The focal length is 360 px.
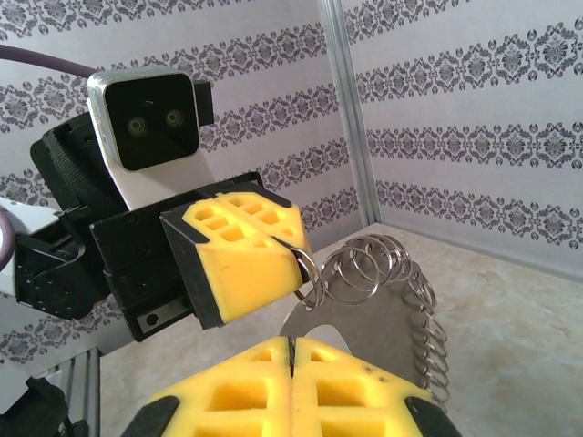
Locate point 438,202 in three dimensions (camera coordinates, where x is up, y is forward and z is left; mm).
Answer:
(43, 785, -323)

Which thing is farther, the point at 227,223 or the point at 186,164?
the point at 186,164

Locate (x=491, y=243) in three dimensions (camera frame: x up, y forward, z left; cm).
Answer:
(-4.2, 70.2, -39.4)

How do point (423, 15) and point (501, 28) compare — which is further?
point (423, 15)

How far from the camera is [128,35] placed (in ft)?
2.146

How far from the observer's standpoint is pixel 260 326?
659 mm

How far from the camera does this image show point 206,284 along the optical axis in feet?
0.474

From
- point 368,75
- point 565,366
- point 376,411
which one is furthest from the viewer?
point 368,75

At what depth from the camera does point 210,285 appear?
0.140m

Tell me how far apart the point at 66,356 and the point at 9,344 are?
0.098 metres

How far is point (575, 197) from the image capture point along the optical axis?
0.541m

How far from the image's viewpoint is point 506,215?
651 mm

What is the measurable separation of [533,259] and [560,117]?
252mm

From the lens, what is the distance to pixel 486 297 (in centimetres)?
57.1

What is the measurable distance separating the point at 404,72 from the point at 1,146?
0.757m

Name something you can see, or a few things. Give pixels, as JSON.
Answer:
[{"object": "keyring", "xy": [374, 289]}]

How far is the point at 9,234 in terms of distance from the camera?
0.845 ft

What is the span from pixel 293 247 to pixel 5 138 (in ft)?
2.272
